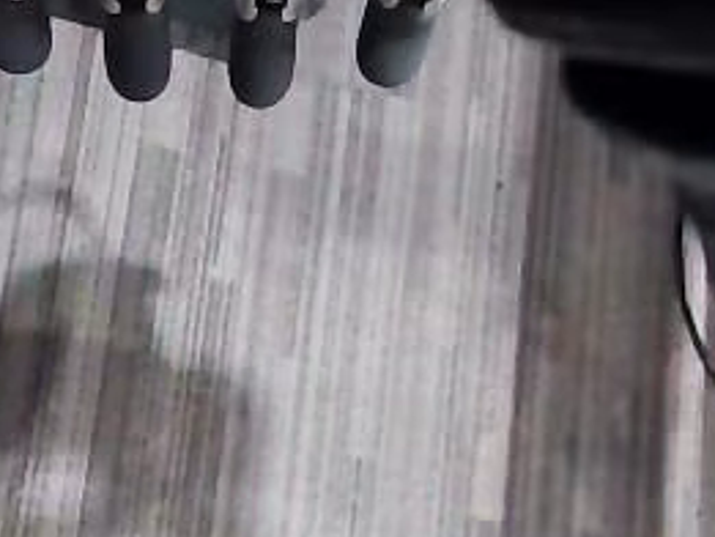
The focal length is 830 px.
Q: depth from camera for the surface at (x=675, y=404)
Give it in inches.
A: 31.1 inches.
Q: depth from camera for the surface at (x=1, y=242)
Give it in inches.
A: 21.7 inches.
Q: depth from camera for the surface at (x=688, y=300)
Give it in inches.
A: 31.8 inches.
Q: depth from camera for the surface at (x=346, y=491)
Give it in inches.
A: 25.3 inches.
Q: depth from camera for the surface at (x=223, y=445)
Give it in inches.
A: 23.8 inches.
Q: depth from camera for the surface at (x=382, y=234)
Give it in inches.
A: 26.6 inches.
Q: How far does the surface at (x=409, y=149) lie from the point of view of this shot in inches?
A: 27.3 inches.
